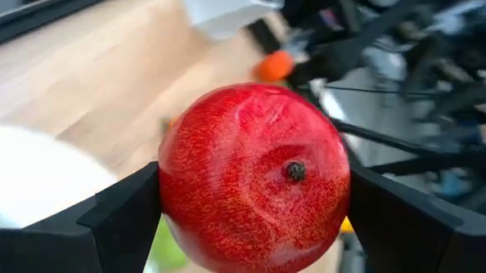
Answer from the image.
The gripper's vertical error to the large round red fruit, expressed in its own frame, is 17 mm up.
